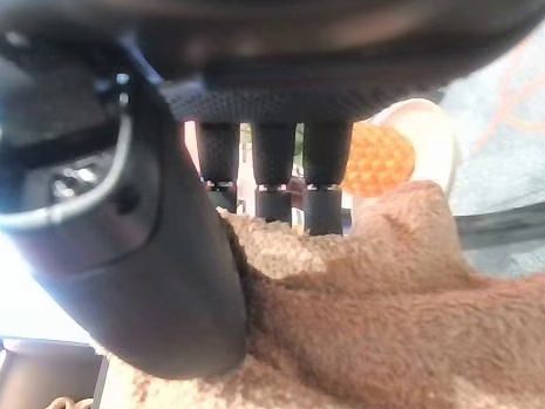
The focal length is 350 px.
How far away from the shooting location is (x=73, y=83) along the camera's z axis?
4.7 centimetres

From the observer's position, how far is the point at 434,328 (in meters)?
0.084

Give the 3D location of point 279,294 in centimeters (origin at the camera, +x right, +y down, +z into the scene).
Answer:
(0.2, 2.2, 8.5)

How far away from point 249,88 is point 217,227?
1.09 inches

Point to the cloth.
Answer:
[395, 327]

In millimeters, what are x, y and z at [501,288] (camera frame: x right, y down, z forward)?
(56, 21, 93)

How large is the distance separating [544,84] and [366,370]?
26.87 inches

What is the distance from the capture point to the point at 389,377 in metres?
0.081

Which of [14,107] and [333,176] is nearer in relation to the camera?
[14,107]

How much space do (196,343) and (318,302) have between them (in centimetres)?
3.0

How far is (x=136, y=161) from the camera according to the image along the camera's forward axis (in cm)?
4.9

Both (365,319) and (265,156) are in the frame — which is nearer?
(365,319)

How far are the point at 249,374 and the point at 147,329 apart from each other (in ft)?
0.101

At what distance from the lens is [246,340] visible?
83 millimetres

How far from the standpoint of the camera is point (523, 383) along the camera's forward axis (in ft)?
0.272

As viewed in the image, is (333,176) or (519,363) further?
(333,176)

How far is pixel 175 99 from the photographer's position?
0.228 ft

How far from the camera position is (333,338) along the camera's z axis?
8.1 cm
